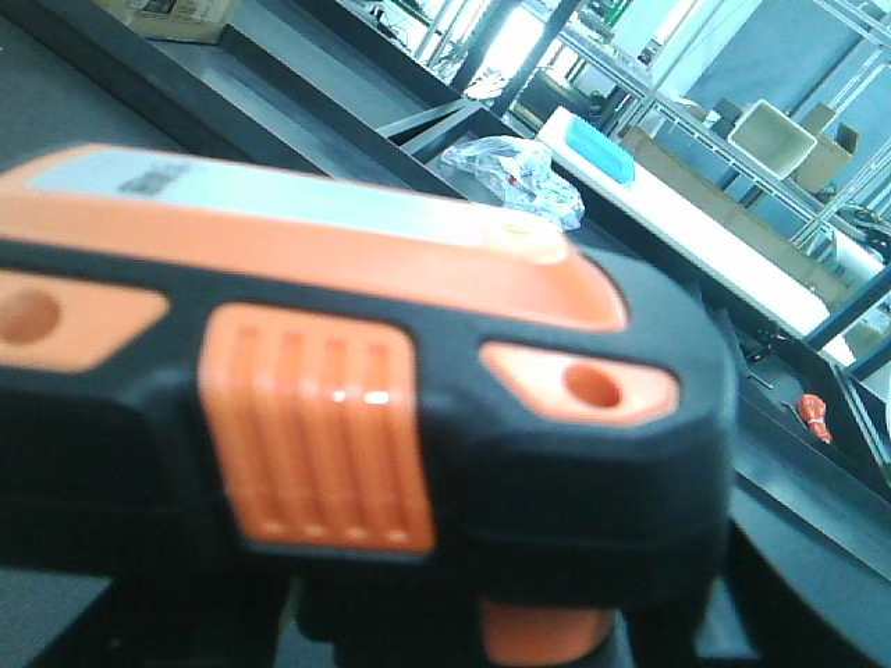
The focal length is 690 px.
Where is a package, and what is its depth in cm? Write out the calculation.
Pixel: (511, 166)
Edges: (453, 147), (580, 197)
Span in the image = √((580 − 453)² + (197 − 147)²) = 136 px
Actual span ≈ 31.0 cm
Depth = focal length × actual span ÷ span in the image = 690 × 31.0 ÷ 136 = 157.3 cm
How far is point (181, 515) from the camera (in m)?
0.063
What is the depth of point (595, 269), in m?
0.080
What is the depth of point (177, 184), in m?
0.082
